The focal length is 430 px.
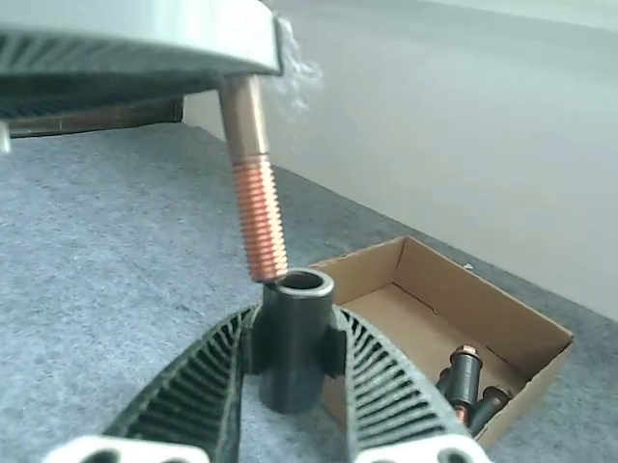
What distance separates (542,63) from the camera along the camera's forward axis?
401mm

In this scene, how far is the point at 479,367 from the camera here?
10.93 inches

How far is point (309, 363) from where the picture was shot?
116 millimetres

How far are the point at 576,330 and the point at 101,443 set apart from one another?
1.379 feet

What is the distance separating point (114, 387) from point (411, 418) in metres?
0.23

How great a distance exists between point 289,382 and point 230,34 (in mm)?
85

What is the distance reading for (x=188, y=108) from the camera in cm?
74.2

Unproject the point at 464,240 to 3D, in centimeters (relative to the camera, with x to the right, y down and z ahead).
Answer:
(16.4, 1.0, 49.4)

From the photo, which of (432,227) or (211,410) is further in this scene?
(432,227)

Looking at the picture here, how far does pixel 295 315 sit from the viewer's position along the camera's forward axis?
11.0cm

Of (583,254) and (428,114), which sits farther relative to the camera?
(428,114)

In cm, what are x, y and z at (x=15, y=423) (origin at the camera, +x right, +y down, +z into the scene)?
(-16.3, 10.3, 23.1)

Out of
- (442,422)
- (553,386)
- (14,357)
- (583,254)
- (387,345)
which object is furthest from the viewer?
(583,254)

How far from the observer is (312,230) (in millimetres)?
483

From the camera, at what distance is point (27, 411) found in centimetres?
23.9

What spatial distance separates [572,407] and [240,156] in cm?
31.5

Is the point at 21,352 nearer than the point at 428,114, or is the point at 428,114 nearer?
the point at 21,352

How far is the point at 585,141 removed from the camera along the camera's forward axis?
39.6 centimetres

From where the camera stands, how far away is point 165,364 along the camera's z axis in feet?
0.93

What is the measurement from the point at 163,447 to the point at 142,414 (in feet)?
0.04

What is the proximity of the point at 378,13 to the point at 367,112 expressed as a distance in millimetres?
107

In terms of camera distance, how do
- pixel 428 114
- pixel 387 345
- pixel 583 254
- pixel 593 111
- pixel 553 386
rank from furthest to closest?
pixel 428 114, pixel 583 254, pixel 593 111, pixel 553 386, pixel 387 345

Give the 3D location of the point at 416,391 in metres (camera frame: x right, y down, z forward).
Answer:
(0.020, 0.033, 0.089)
